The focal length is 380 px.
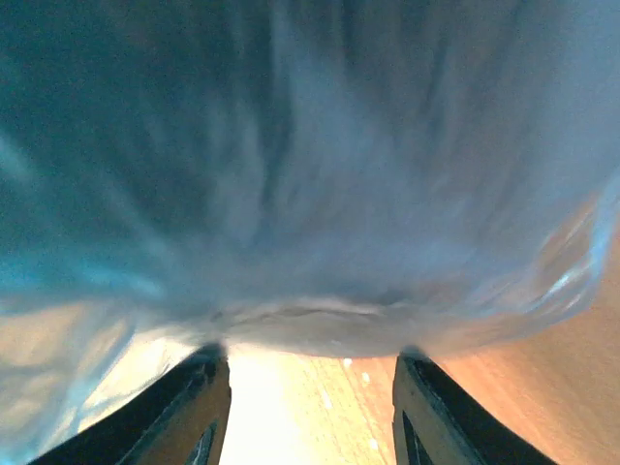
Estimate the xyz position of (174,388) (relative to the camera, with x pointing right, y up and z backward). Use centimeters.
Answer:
(-2.4, -2.8, -6.8)

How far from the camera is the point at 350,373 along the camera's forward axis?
0.222m

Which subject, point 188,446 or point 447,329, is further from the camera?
point 447,329

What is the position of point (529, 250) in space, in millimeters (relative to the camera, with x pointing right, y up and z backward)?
(119, -11, -204)

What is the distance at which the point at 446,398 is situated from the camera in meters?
0.066

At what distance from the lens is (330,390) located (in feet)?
0.728

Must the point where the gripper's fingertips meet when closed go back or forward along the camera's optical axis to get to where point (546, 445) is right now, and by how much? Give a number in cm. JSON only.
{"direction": "forward", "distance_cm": 8.5}

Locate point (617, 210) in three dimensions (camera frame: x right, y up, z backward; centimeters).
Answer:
(16.2, 1.0, -19.7)

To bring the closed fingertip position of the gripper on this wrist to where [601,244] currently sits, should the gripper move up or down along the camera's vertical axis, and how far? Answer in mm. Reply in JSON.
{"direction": "up", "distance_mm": 25}

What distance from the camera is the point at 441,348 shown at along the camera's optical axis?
0.212 metres

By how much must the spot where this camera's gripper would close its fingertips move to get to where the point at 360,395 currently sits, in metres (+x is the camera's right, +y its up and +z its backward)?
(0.028, -0.062, -0.120)

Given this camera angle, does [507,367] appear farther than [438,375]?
Yes

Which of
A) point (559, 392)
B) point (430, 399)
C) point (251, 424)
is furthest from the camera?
point (251, 424)

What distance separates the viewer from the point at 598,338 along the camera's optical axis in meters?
0.191

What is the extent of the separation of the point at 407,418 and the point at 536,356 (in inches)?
5.78

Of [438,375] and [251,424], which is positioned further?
[251,424]

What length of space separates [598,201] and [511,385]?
0.350 feet

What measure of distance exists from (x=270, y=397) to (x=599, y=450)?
6.61 inches

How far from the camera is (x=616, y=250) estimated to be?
0.203 m

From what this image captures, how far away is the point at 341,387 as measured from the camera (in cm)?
22.1

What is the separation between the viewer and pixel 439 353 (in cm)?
21.2

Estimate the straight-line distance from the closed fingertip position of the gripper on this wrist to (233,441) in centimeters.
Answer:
16.9

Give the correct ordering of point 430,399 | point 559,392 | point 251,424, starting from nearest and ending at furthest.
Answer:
point 430,399, point 559,392, point 251,424

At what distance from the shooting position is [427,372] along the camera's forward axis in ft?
0.250

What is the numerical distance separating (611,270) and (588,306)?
0.078ft

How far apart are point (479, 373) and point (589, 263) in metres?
0.084
